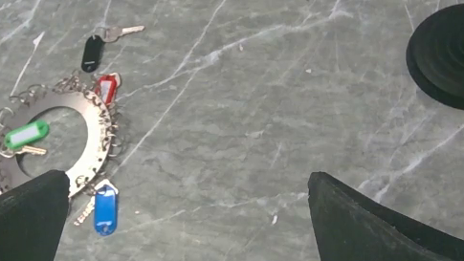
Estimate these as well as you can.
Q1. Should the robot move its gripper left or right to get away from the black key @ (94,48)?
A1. Right.

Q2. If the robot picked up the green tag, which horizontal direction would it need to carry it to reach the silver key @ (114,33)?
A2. Right.

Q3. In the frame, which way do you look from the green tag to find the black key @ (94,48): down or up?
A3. Up.

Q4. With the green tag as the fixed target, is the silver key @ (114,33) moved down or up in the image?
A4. Down.

